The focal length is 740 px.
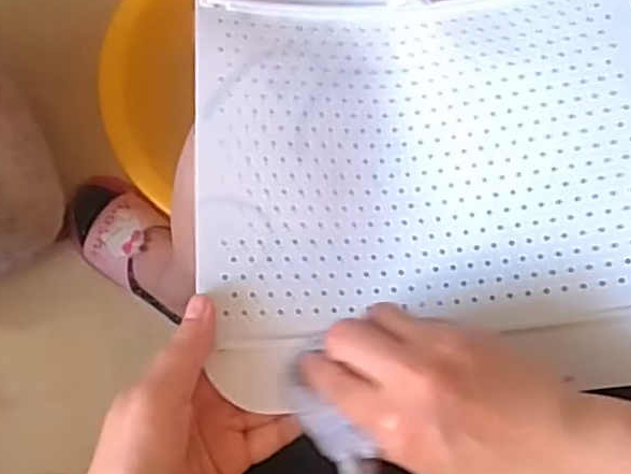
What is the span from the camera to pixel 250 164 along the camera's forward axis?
429 mm

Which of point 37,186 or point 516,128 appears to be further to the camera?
point 37,186

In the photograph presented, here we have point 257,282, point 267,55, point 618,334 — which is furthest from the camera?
point 267,55

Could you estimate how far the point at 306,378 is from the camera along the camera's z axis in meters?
0.382

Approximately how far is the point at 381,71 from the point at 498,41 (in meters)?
0.074

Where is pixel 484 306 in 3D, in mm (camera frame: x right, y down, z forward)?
(95, 39, 404)

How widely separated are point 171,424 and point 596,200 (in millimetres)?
253

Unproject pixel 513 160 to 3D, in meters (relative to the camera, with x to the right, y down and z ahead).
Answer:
(0.117, -0.045, 0.421)

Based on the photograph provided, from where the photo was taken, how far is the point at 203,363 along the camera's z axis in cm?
38.4

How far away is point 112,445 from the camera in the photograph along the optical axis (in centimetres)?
35.2

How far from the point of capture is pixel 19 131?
0.770 m

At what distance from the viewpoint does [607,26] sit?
419 mm

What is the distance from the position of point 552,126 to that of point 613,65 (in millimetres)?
49

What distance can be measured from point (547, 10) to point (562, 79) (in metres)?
0.049

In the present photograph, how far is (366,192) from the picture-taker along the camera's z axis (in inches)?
17.12

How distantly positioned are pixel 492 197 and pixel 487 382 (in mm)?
141

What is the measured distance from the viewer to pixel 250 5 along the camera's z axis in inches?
18.08

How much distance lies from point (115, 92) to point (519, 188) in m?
0.572

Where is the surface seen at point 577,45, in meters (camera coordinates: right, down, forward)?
(0.157, -0.114, 0.424)

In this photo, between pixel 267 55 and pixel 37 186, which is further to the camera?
pixel 37 186

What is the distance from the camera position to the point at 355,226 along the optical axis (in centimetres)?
43.3

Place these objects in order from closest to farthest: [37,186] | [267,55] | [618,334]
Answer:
1. [618,334]
2. [267,55]
3. [37,186]

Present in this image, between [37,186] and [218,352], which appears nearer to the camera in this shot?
[218,352]
